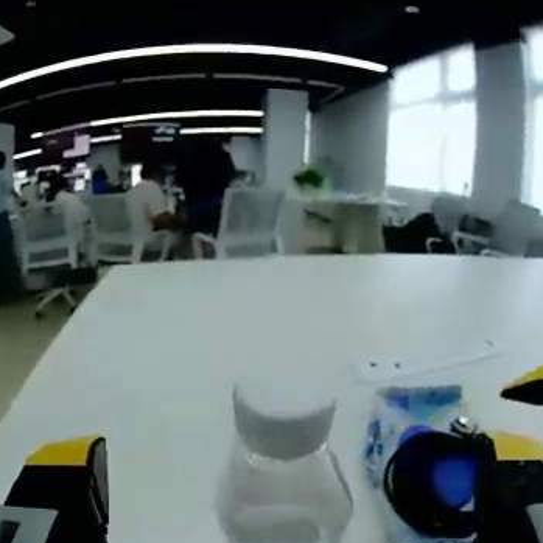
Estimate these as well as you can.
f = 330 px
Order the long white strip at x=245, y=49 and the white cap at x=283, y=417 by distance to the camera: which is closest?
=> the white cap
